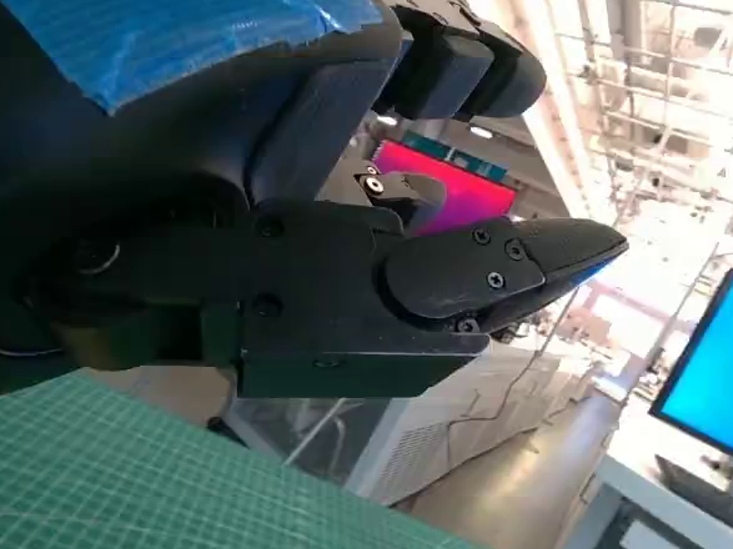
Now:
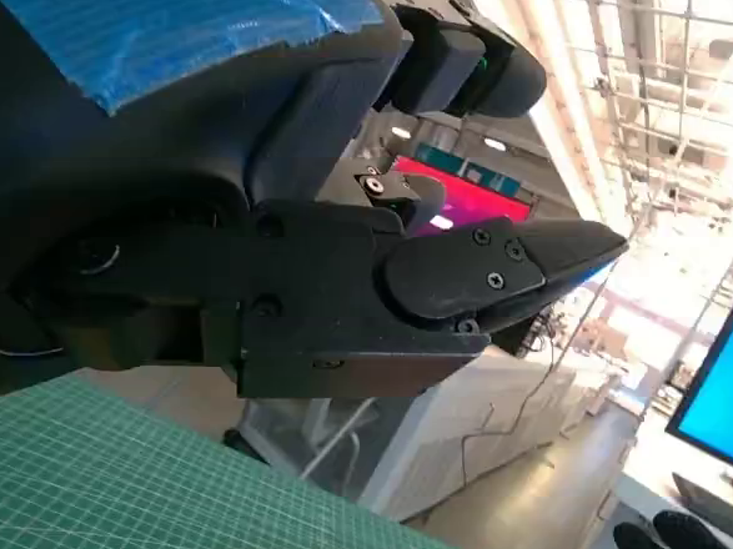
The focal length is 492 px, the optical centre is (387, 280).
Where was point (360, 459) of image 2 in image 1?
[345, 444]
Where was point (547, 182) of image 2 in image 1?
[533, 170]
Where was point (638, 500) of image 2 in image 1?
[622, 482]
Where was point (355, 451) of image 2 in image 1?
[340, 436]
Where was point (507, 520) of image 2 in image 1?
[492, 504]
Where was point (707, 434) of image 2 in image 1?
[689, 416]
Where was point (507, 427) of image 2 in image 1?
[492, 413]
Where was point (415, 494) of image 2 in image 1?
[400, 480]
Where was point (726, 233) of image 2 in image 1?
[707, 222]
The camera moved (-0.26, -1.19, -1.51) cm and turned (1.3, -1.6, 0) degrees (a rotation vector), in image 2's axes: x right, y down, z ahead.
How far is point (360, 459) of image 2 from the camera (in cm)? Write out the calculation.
Same point in image 1: (345, 444)
Lens distortion: small
With the camera's turn undone = (345, 444) rotated by (-1.3, 1.6, 0) degrees = (359, 456)
Disparity in y = 456 - 459 = -3 px, too small to triangulate
Depth by eye ~ 149.5 cm
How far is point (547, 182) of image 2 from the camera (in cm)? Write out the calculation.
Same point in image 1: (533, 170)
Lens distortion: small
With the camera's turn undone = (533, 170) rotated by (-1.3, 1.6, 0) degrees = (547, 181)
Disparity in y = 181 - 182 = -1 px, too small to triangulate
Depth by eye ~ 435.3 cm
